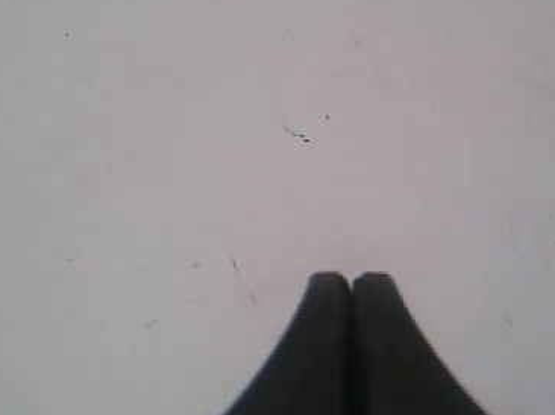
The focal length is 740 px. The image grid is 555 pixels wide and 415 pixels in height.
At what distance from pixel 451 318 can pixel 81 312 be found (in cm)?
12.9

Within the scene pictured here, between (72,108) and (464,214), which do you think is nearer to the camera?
(464,214)

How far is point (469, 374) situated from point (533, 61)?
0.533 feet

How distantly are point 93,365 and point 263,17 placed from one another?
198mm

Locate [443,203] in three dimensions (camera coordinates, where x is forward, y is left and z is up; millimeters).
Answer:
(287, -64, 1)

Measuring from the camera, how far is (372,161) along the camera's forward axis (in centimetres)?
30.6

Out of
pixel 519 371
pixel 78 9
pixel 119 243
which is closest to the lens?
pixel 519 371

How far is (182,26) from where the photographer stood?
384 millimetres

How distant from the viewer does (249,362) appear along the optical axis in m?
0.26

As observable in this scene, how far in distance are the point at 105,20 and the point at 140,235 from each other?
0.498ft

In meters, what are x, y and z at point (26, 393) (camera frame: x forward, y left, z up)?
(0.260, 0.081, -0.059)

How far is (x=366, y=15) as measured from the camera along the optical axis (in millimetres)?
372

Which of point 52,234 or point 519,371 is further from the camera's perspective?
point 52,234

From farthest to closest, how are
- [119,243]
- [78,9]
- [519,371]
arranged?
[78,9], [119,243], [519,371]

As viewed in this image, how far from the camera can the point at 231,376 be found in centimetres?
25.3

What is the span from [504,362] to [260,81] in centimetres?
17.2

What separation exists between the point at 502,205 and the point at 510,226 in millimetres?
10

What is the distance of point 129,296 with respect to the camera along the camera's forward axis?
27.8 cm

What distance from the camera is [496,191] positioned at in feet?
0.94

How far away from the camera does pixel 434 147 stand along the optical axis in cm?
30.6

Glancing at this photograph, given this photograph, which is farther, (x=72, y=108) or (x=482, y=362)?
(x=72, y=108)

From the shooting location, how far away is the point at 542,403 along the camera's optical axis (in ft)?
0.76

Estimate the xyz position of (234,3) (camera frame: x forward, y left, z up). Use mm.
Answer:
(392, 23, 108)
